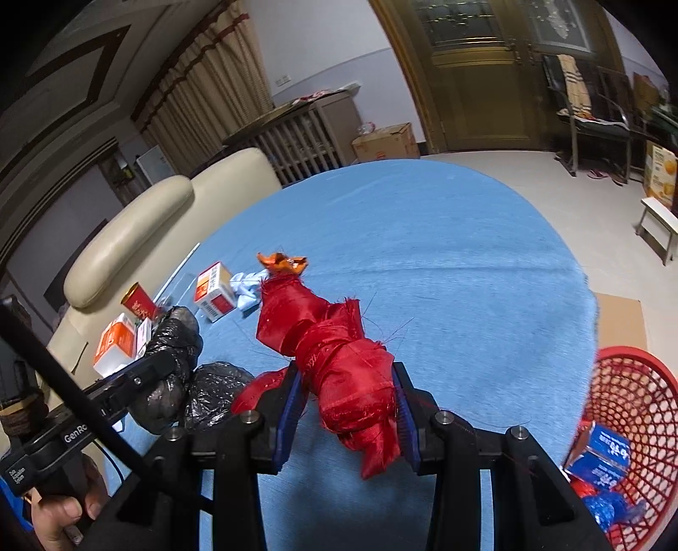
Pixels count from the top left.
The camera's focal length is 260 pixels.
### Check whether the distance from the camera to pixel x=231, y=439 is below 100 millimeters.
Yes

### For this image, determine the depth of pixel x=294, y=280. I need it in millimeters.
128 millimeters.

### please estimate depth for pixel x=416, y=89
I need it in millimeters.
About 1676 millimeters from the camera.

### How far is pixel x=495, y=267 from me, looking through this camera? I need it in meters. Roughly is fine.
Maybe 0.23 meters.

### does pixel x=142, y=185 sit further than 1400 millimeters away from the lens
Yes

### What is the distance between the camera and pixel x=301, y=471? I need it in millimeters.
Looks like 167 millimeters.

